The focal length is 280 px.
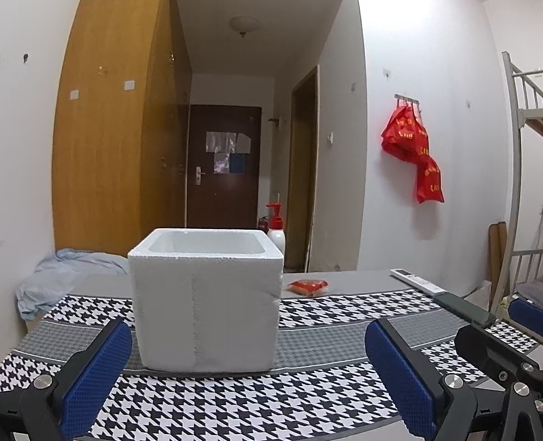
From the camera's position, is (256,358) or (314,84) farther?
(314,84)

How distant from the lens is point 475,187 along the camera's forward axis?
1781 mm

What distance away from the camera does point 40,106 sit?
105.8cm

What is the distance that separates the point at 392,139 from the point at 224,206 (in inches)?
115.64

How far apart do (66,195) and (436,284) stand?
100.20 inches

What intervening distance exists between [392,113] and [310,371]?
1.632 m

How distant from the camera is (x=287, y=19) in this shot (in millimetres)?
2205

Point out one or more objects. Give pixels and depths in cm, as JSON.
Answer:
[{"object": "pale blue cloth", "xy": [62, 275], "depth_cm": 110.7}, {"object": "runner", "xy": [237, 406], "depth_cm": 26.8}, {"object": "foam box", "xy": [207, 307], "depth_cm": 30.6}, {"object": "red packet", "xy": [309, 285], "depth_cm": 60.9}]

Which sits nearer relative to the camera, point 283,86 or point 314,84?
point 314,84

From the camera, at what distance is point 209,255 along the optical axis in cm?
30.2

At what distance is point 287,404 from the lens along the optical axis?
276 millimetres

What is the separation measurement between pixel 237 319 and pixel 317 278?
44.0 cm

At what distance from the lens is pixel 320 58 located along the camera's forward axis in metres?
2.176

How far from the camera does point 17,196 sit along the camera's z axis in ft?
3.130

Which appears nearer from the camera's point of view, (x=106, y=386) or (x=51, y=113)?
(x=106, y=386)

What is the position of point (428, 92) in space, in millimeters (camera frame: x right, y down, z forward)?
(1094, -891, 1581)

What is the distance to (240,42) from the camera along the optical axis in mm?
2761

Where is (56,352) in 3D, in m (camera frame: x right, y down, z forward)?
(-0.316, 0.192, 0.293)
